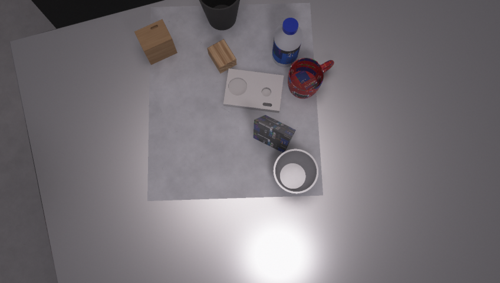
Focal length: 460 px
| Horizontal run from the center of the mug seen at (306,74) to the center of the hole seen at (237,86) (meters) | 0.141 |
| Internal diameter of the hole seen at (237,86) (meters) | 0.040 |
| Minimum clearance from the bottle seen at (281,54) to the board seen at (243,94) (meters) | 0.024 |
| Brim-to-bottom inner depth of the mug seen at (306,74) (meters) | 0.058 |
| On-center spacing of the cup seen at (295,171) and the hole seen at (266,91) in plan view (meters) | 0.186 |
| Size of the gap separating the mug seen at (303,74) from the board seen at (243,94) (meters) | 0.010 |
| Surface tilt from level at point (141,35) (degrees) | 0 |
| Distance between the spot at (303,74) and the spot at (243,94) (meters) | 0.139 |
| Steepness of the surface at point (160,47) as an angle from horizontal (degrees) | 89 |
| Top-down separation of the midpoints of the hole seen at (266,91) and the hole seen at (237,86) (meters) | 0.062 |
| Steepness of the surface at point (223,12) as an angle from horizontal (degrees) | 84 |
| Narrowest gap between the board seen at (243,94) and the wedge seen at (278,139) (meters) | 0.008 |
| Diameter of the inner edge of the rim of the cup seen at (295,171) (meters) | 0.080 |
